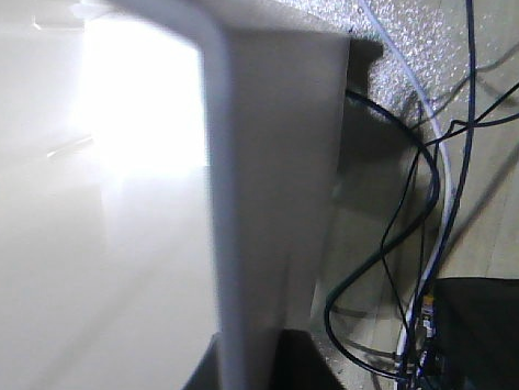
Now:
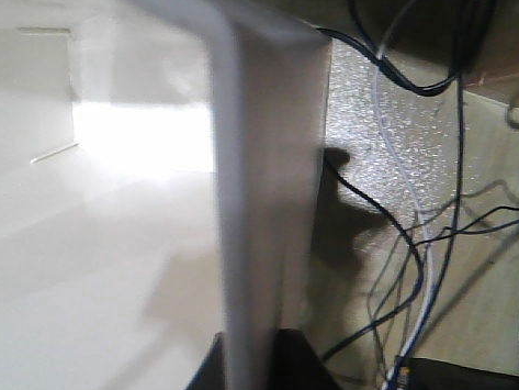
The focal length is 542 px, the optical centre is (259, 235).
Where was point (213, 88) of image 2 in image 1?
moved
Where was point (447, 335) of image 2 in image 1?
[476, 245]
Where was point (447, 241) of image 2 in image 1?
[465, 132]
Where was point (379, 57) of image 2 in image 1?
out of view
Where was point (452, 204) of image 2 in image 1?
[466, 84]
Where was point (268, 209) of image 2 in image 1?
moved
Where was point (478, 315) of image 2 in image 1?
[513, 216]
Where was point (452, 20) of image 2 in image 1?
out of view
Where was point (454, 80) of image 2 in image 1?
out of view
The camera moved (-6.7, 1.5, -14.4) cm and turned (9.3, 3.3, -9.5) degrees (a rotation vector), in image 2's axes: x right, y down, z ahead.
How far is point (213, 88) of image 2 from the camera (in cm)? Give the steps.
Same point in image 1: it moved, so can't triangulate
Depth by eye ≈ 6.9 cm
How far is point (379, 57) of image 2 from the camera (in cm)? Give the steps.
Same point in image 1: out of view, so can't triangulate
Depth by eye ≈ 78.2 cm
